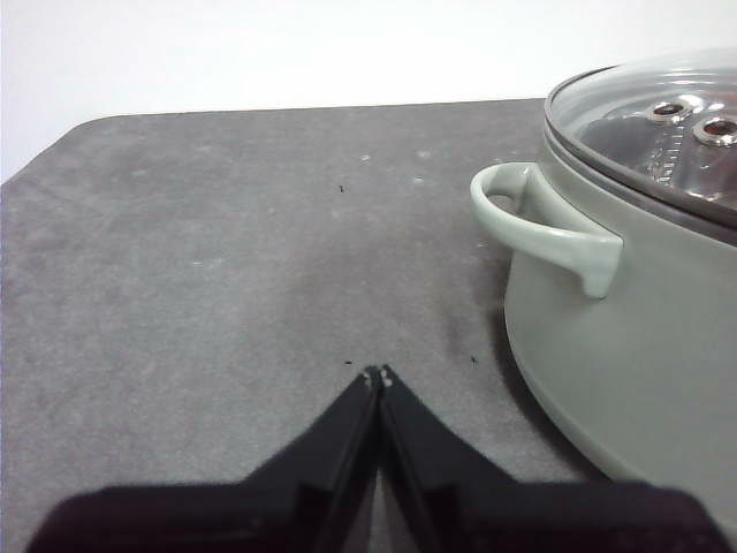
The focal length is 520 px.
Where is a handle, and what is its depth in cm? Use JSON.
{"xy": [582, 247], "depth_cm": 17.8}
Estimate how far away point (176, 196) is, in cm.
50.1
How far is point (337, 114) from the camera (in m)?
0.704
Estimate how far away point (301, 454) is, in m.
0.087
